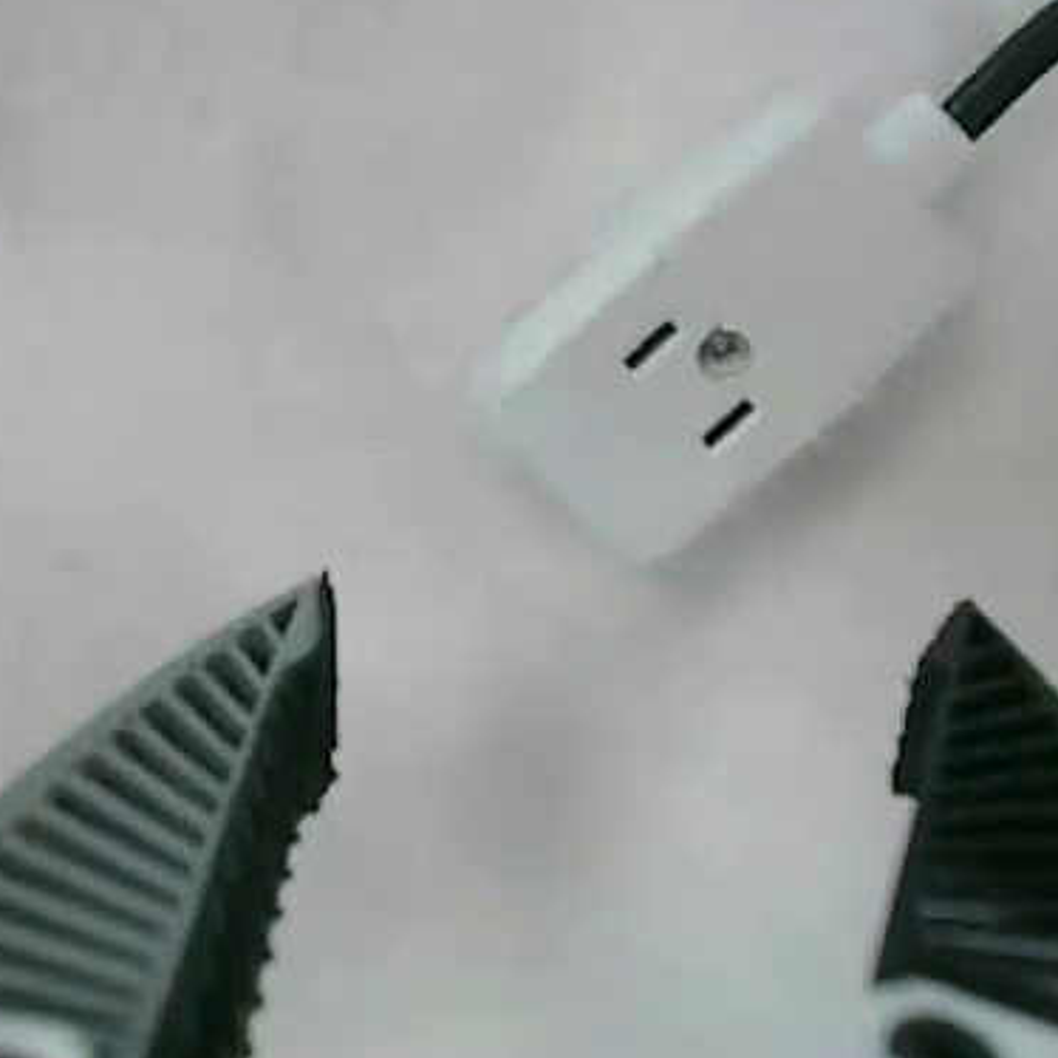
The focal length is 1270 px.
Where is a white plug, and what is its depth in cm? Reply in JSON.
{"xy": [753, 304], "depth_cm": 13.7}
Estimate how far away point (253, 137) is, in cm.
15.6
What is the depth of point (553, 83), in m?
0.15
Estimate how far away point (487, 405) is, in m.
0.15
